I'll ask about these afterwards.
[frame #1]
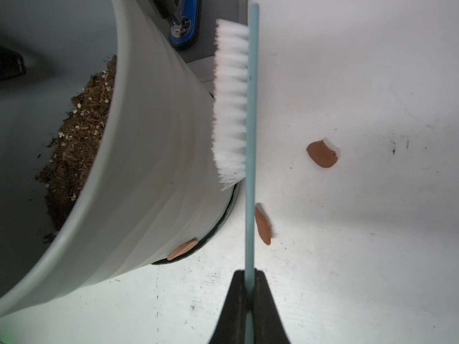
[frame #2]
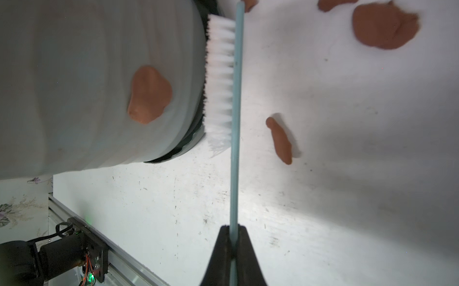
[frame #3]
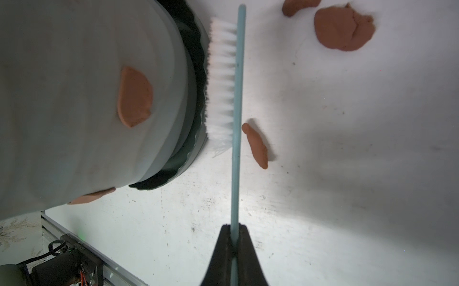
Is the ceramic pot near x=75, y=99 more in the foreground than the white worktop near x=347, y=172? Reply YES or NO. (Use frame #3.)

YES.

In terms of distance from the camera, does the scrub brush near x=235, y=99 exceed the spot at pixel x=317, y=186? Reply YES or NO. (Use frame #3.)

NO.

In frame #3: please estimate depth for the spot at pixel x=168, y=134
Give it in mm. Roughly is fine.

146 mm.

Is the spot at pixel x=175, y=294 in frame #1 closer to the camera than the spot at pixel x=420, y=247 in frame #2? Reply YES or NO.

NO.

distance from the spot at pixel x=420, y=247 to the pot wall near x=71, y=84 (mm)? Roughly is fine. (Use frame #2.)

229 mm.

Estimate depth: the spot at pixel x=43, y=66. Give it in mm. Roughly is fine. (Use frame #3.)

75 mm.

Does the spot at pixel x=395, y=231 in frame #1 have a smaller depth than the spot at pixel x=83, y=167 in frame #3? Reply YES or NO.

NO.

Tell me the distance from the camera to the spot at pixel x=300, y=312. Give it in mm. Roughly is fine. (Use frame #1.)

194 mm.

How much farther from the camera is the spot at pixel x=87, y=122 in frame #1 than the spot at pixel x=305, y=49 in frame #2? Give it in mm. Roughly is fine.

68 mm.

